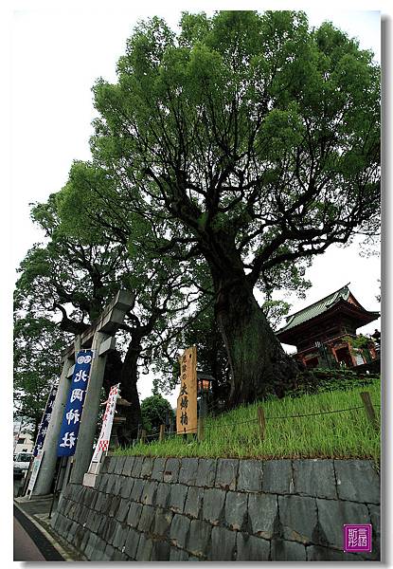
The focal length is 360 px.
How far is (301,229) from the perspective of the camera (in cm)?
646

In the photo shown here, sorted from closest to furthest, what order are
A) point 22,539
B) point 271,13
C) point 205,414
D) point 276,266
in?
1. point 22,539
2. point 271,13
3. point 205,414
4. point 276,266

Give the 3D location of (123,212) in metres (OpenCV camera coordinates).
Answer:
(-1.43, -1.40, 7.06)

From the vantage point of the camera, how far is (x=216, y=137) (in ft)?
16.9

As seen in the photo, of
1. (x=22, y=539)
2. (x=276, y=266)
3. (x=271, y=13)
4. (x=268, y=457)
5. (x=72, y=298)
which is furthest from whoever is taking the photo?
(x=72, y=298)

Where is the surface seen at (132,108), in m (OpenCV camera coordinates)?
(-0.98, -2.69, 5.52)

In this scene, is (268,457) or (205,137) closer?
(268,457)

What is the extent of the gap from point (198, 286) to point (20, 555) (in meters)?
7.08

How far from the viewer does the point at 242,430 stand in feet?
11.5

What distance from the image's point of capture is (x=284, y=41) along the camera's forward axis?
4730 mm

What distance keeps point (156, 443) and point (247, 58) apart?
528cm

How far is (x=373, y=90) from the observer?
4941mm

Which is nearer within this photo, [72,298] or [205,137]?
[205,137]

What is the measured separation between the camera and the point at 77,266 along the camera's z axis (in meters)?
10.9

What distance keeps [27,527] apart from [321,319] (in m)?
8.04

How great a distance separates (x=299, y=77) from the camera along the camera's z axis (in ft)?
16.0

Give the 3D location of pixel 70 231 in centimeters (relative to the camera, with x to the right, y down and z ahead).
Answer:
(-248, -103, 709)

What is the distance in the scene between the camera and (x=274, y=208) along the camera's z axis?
21.5ft

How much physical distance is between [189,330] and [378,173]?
300 inches

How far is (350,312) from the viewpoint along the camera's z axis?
9422mm

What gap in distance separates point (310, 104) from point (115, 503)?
227 inches

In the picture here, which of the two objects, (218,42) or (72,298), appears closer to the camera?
(218,42)

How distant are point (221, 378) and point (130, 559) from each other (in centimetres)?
867
